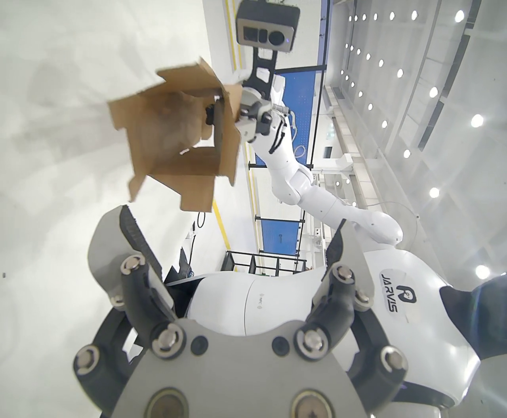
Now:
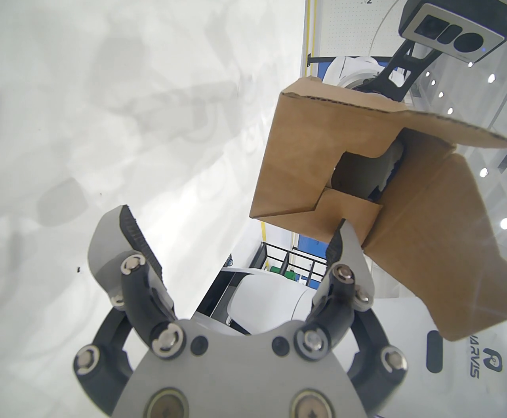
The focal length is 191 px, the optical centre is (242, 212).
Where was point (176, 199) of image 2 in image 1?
[100, 206]
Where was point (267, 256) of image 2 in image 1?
[234, 264]
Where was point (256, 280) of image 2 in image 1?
[213, 281]
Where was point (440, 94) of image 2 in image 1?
[361, 95]
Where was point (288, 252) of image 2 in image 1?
[253, 255]
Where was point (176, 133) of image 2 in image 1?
[89, 146]
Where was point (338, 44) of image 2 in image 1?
hidden
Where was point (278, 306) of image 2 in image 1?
[234, 299]
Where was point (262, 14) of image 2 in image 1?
[167, 39]
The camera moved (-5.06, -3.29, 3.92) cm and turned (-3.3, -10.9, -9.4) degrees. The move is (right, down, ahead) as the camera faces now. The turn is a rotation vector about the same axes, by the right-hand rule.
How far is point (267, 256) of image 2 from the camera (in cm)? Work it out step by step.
In image 1: (234, 264)
Lens distortion: small
Corrected for the turn = (234, 264) rotated by (3.3, 10.9, 9.4) degrees = (263, 254)
Disparity in x = 263 - 267 = -4 px, too small to triangulate
Depth ≈ 275.7 cm
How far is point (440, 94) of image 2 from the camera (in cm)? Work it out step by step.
In image 1: (361, 95)
Lens distortion: too large to triangulate
Depth ≈ 443.4 cm
